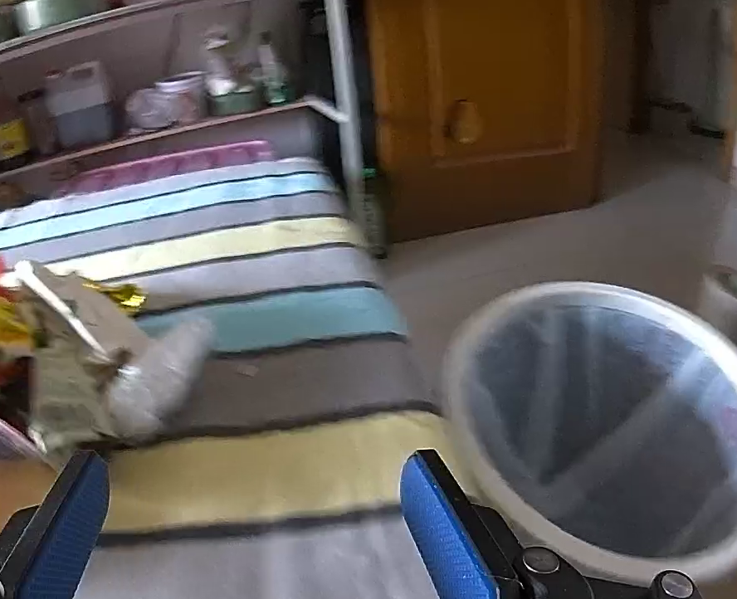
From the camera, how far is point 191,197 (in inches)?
17.33

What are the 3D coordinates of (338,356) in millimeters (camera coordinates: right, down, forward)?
(-15, 28, 253)

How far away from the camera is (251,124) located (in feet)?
4.311

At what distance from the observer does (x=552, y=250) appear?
1.404 meters

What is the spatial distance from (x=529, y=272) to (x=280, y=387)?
118.0 cm

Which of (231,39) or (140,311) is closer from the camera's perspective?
(140,311)

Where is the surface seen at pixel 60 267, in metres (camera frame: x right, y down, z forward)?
(-0.236, -0.028, 0.344)

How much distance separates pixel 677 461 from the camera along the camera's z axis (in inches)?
13.43

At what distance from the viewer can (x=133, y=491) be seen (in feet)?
0.590

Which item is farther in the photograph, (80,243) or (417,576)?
(80,243)

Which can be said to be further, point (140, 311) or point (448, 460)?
point (140, 311)

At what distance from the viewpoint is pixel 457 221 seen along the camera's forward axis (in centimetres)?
146.6

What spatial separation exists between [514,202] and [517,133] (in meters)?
0.213

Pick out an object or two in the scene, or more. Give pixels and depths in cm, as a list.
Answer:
- bin (619, 429): 39.7 cm

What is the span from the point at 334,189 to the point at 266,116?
98.7 cm

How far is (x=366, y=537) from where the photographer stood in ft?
0.552

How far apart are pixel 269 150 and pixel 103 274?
88.2 cm

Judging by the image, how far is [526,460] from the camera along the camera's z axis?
431 millimetres
